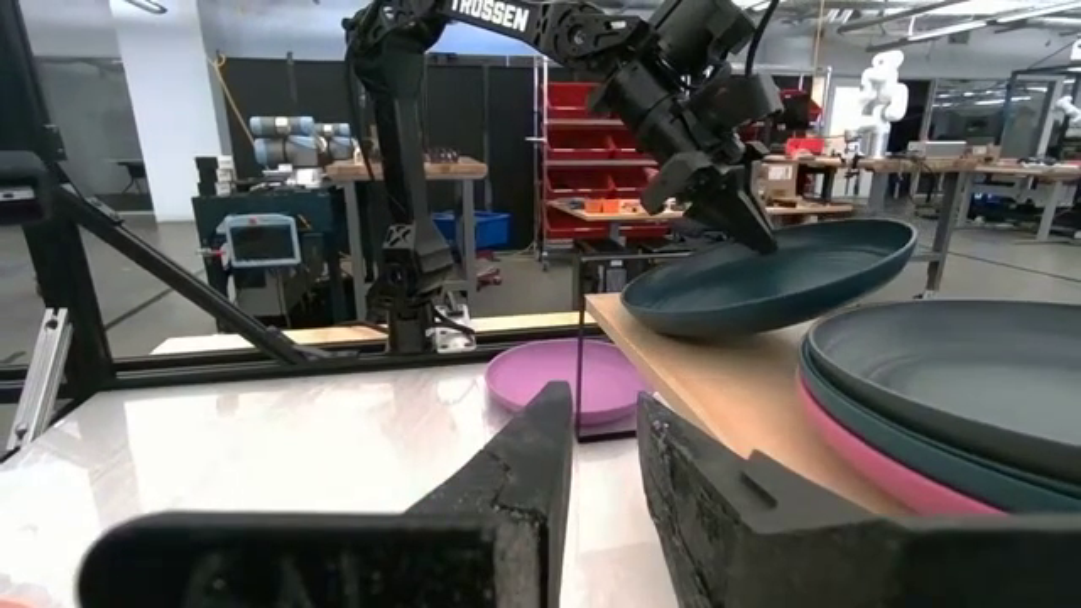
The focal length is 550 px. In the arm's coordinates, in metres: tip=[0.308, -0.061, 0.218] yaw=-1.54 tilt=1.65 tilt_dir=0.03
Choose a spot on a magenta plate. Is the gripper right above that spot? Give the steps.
Magenta plate: pixel (896, 472)
Where the gripper would land: below the image
Error right in the image: about 0.104 m
Error up in the image: about 0.056 m
Image right, in the arm's axes = (cos(yaw), sin(yaw)) = (cos(-1.54), sin(-1.54)) = (0.031, -1.000)
Image up, in the arm's axes = (-sin(yaw), cos(yaw)) = (1.000, 0.031)
Move = error right * image right + error up * image up = 0.104 * (0.031, -1.000) + 0.056 * (1.000, 0.031) = (0.059, -0.102) m
New position = tip + move = (0.308, -0.061) + (0.059, -0.102) = (0.367, -0.163) m
Distance to move = sqrt(0.059^2 + (-0.102)^2) = 0.118 m
Lined up (within 0.02 m)? 0.118 >= 0.02, so no
